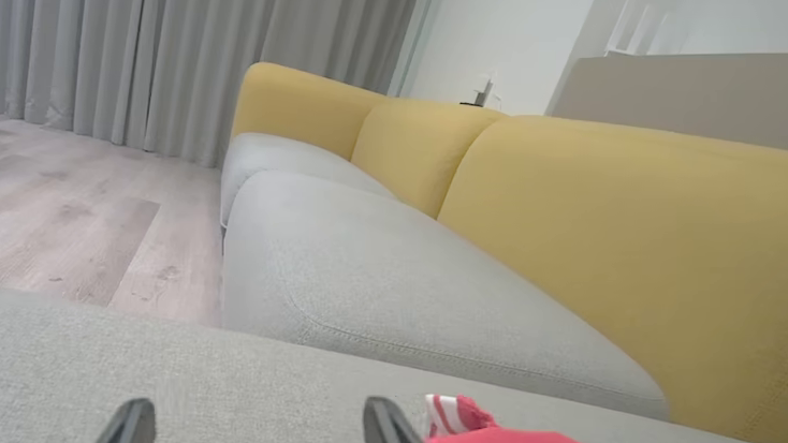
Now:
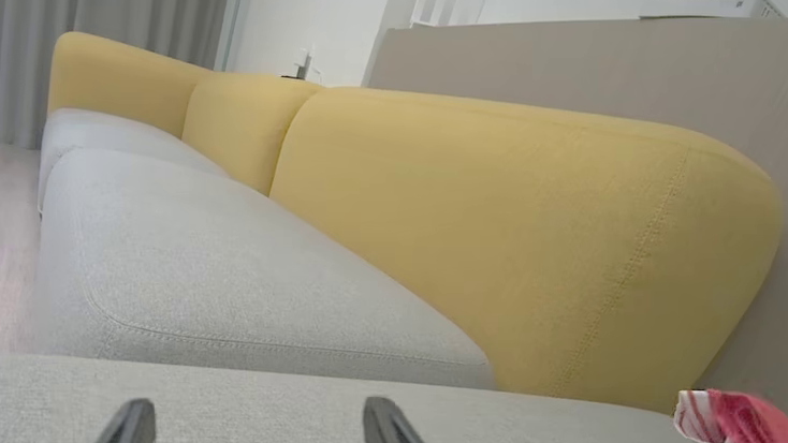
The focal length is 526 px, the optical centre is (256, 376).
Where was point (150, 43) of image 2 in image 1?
[329, 71]
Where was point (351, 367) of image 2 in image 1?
[520, 384]
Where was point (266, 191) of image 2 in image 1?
[435, 215]
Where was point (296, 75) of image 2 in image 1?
[475, 102]
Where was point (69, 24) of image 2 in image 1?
[256, 55]
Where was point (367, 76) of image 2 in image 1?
[552, 105]
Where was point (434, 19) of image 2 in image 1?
[632, 48]
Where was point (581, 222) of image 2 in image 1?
[784, 265]
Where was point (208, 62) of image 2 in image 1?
[383, 88]
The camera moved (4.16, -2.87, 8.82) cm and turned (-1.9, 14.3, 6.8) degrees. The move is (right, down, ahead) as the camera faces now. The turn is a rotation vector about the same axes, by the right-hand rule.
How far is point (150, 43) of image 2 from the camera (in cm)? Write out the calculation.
In image 1: (329, 71)
Lens distortion: small
Without the rotation = (329, 71) rotated by (1.9, -14.3, -6.8) degrees = (159, 47)
Parallax in x = 159 - 150 = 9 px, too small to triangulate
Estimated depth ~ 306.7 cm
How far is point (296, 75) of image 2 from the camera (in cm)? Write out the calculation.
In image 1: (475, 102)
Lens distortion: small
Without the rotation = (475, 102) rotated by (1.9, -14.3, -6.8) degrees = (303, 81)
Parallax in x = 303 - 296 = 7 px, too small to triangulate
Estimated depth ~ 213.6 cm
